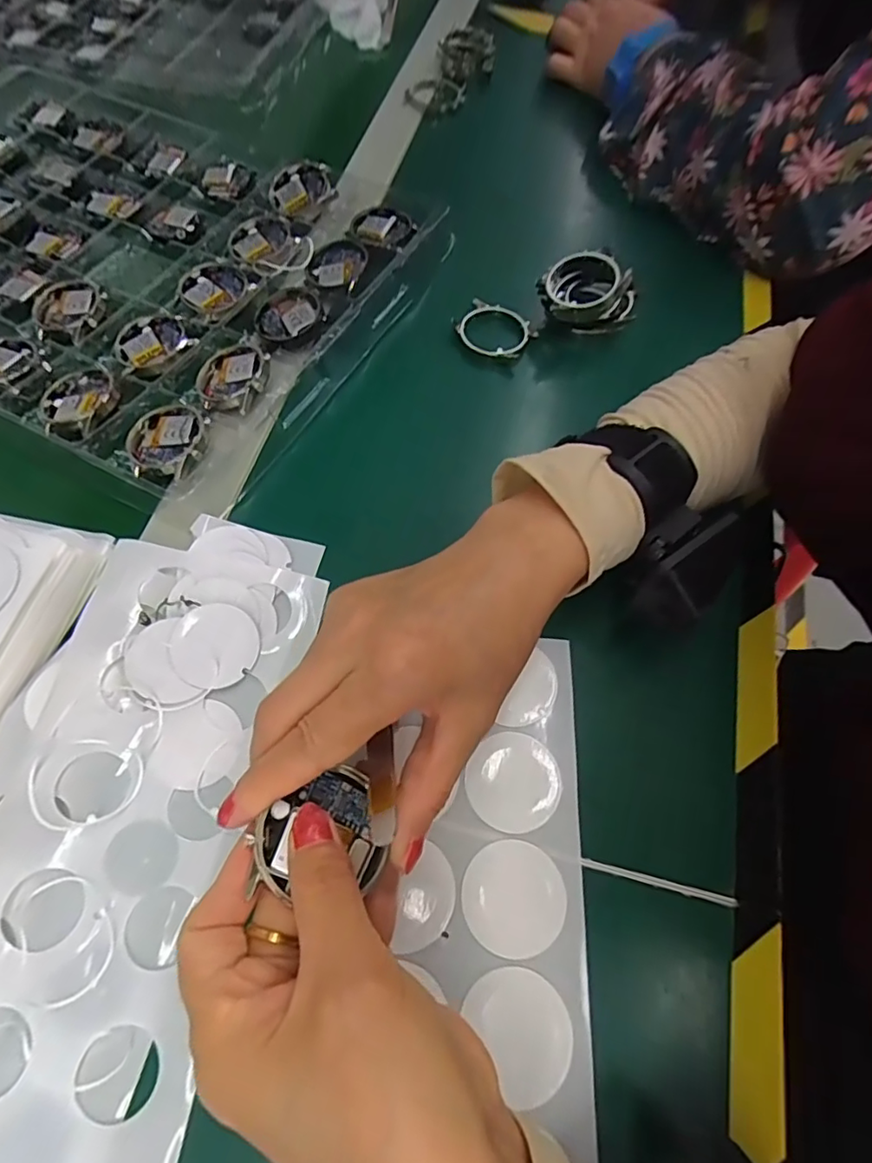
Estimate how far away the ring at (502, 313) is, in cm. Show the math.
Opposite edges: (464, 315), (520, 354)
Actual size ≈ 4.6 cm
Apparent size = sqrt((520 - 464)^2 + (354 - 315)^2) = 68 px
Focal length ≈ 570 px
Distance = focal length * actual size / apparent size = 570 * 4.6 / 68 = 38.6 cm
